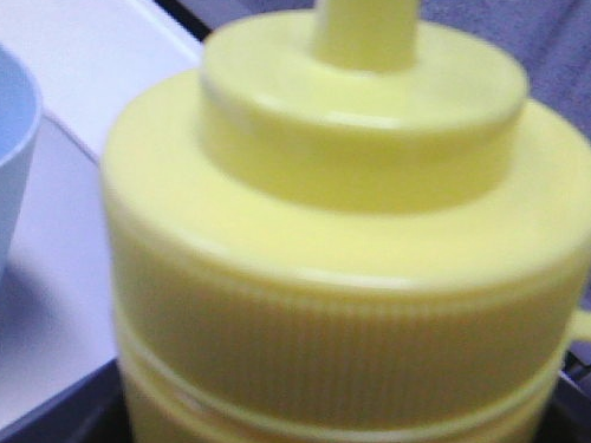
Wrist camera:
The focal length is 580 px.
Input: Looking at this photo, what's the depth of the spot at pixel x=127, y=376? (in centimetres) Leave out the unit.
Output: 7.2
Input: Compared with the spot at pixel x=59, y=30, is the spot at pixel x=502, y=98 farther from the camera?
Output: no
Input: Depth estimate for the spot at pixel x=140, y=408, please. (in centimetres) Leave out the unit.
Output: 7.1
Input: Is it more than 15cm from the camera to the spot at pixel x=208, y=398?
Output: no
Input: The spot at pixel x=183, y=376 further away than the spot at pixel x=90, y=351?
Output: no
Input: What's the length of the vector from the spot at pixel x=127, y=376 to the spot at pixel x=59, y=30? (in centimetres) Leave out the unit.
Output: 36.4
